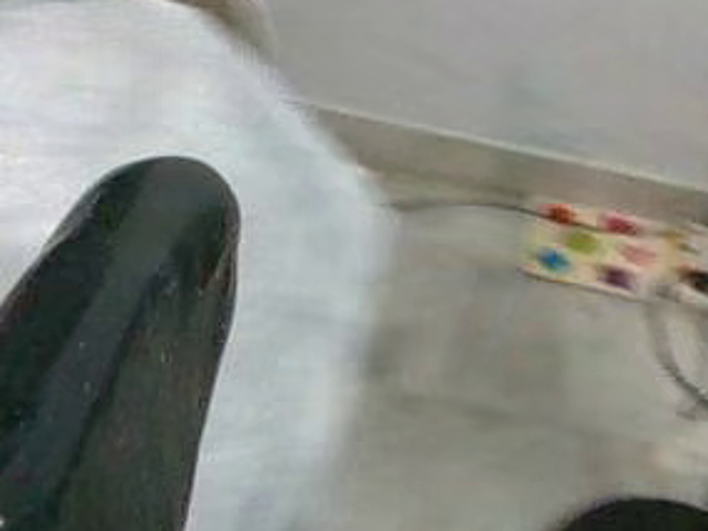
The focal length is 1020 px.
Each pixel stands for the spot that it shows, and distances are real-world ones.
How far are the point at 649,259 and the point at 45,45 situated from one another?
3.943 ft

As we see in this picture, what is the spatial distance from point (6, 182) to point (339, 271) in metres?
0.114

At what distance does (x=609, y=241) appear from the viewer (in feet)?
4.511

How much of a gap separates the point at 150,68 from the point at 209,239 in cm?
18.3

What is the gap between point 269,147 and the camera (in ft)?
1.009

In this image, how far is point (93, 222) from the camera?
0.084 meters

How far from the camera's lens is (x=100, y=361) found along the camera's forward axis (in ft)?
0.226

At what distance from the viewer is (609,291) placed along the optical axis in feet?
4.254

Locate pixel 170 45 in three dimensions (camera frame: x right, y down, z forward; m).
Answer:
(-0.050, -0.061, 0.279)

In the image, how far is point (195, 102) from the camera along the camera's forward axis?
27.5 centimetres

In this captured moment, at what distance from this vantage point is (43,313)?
7.2 cm

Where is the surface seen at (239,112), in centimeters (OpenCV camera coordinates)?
(-3.3, -4.5, 29.7)

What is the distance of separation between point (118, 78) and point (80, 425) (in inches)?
8.09

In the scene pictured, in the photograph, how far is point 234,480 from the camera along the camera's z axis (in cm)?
25.5

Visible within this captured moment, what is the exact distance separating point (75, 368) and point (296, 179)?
0.247 metres

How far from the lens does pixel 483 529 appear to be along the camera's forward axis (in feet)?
3.303

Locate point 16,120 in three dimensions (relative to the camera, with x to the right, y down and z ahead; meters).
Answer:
(-0.076, -0.033, 0.233)
